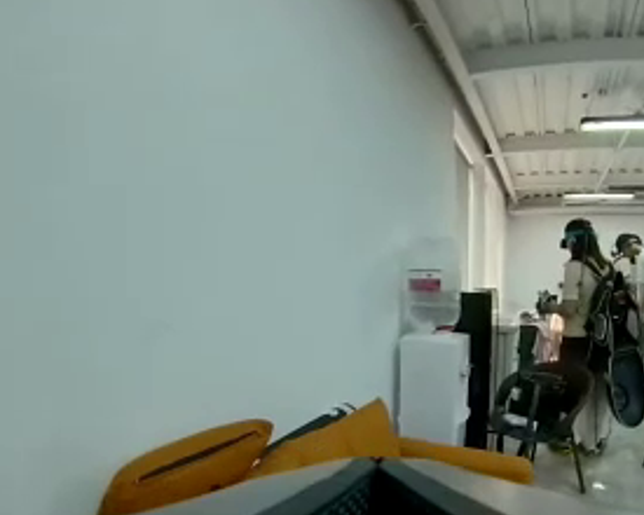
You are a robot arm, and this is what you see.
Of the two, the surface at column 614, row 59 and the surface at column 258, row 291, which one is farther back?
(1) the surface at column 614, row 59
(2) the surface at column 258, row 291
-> 1
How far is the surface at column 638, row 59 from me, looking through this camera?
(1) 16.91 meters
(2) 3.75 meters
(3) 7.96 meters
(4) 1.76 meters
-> 4
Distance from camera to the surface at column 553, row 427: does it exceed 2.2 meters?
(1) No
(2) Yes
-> 1
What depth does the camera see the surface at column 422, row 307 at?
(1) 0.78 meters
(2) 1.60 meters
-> 2
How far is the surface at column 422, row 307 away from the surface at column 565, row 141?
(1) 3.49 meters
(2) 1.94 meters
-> 1
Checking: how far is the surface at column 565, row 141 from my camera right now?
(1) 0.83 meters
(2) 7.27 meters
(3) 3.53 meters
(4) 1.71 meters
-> 3
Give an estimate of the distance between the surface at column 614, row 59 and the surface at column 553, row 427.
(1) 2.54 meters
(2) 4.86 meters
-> 1
